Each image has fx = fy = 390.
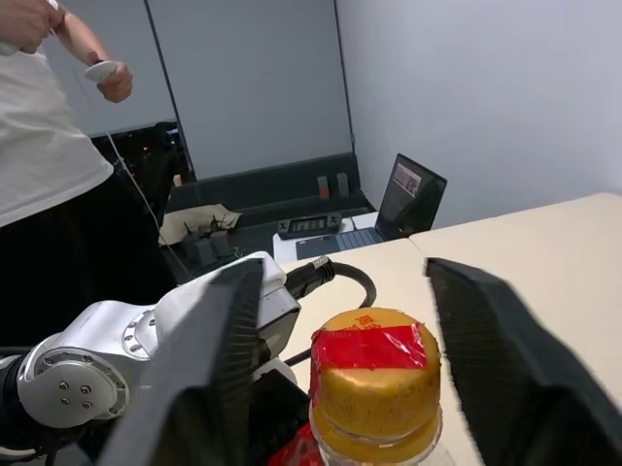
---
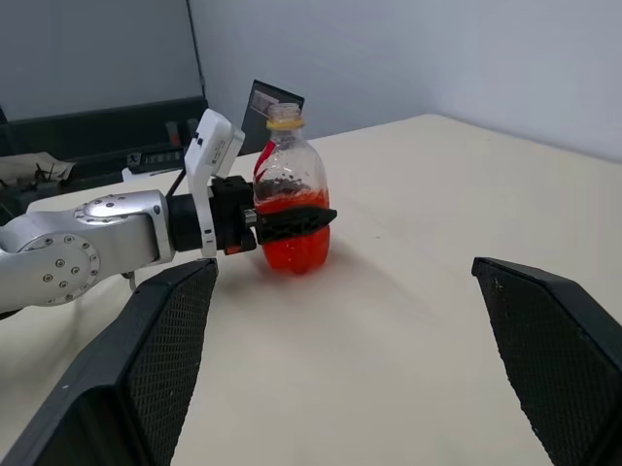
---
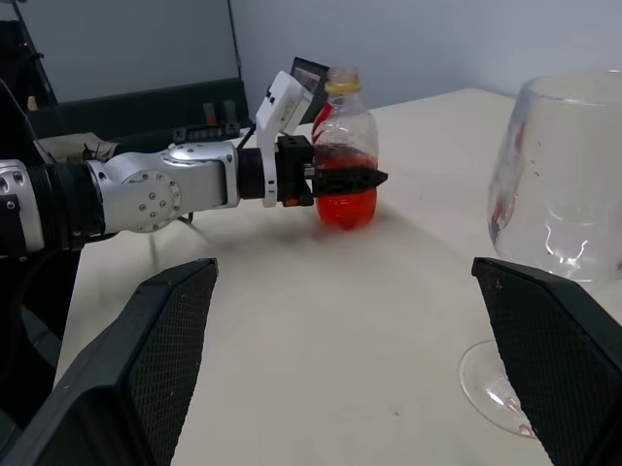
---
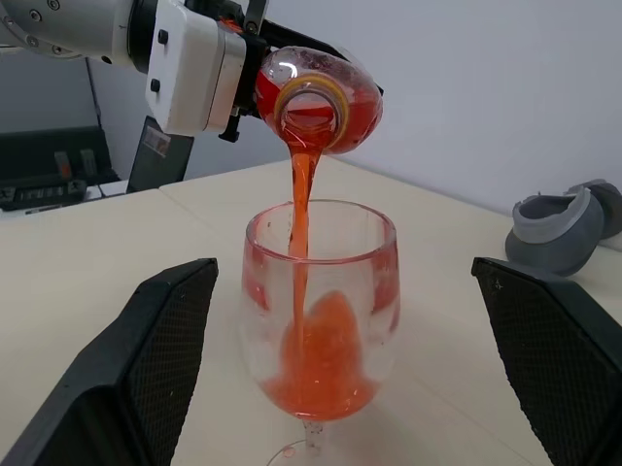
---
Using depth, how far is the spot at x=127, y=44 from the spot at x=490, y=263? 213 mm.
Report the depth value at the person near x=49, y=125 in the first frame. 792 mm.
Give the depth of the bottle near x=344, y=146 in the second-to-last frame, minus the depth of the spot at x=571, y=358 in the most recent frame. 319 mm.
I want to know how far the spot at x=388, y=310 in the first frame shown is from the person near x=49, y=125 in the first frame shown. 925 mm.
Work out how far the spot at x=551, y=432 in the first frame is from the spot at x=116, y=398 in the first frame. 221 mm.
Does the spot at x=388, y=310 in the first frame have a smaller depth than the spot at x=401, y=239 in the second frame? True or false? True.
